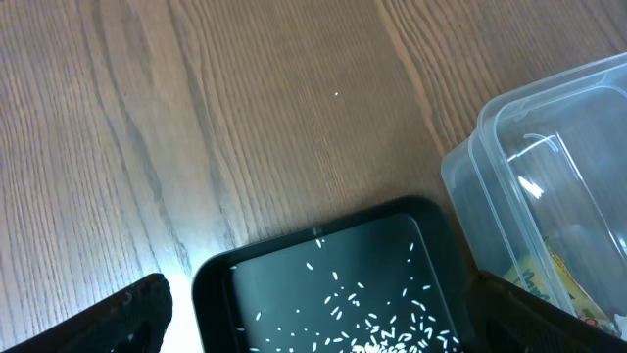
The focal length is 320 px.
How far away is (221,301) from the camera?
0.826ft

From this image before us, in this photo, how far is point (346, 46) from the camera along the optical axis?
0.974 feet

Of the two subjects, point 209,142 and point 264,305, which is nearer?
point 264,305

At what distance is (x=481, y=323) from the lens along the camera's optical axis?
8.4cm

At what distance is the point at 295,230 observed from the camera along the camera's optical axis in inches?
10.48

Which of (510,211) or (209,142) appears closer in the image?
(510,211)

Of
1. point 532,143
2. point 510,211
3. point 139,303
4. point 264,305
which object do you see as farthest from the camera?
point 532,143

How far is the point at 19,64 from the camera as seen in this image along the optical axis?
295mm

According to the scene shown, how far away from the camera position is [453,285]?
9.79 inches

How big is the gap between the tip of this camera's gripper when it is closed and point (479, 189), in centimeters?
15.5

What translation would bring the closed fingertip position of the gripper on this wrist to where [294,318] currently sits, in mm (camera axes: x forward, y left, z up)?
(157, 16, -78)

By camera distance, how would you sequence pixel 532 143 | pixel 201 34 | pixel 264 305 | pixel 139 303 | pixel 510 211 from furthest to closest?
1. pixel 201 34
2. pixel 532 143
3. pixel 264 305
4. pixel 510 211
5. pixel 139 303

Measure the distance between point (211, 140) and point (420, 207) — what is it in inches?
7.41

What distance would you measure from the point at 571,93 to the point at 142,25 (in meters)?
0.359

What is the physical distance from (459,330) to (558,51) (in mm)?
269

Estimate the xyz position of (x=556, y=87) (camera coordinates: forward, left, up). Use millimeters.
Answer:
(188, -144, 54)

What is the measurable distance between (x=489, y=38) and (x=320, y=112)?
0.577ft

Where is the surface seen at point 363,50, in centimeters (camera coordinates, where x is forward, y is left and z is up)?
(29.6, -4.5, 11.9)

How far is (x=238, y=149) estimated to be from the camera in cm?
27.9

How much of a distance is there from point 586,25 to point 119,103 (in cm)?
44.4

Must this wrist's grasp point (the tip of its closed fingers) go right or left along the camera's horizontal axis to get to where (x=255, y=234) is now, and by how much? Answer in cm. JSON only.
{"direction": "left", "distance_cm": 5.0}

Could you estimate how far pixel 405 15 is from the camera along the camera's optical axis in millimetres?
303

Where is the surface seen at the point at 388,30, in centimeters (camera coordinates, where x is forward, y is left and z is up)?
(30.0, -6.9, 13.9)

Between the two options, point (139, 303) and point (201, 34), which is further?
point (201, 34)

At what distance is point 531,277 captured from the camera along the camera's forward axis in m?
0.180

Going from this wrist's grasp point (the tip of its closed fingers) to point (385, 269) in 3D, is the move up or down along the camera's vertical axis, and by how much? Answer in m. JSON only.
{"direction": "down", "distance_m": 0.041}

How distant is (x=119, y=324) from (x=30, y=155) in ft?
0.969
